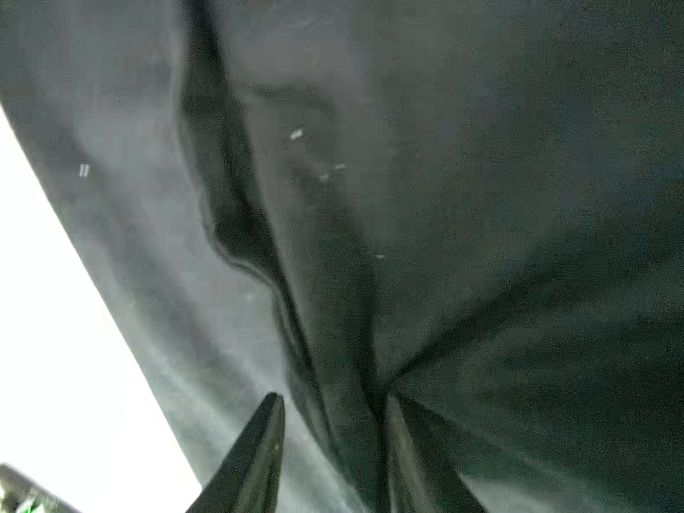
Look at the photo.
**Question:** Guess how far pixel (252, 474) is from the lens. I need it in centimetres. Leave out the unit.
**Answer:** 6.5

**Question:** Pixel (184, 317): less than 8.6 cm from camera?
**Answer:** Nope

**Question:** i need the depth for pixel (488, 193)
I need it in centimetres. Leave out the unit.
**Answer:** 6.4

**Question:** Please determine how far apart pixel (488, 193) and pixel (184, 317) are. I need it in centimetres. Leave out the unit.
**Answer:** 11.5

**Question:** Could you work out the distance between pixel (409, 396) and pixel (305, 57)? I need it in centimetres. Leave out the unit.
**Answer:** 8.7

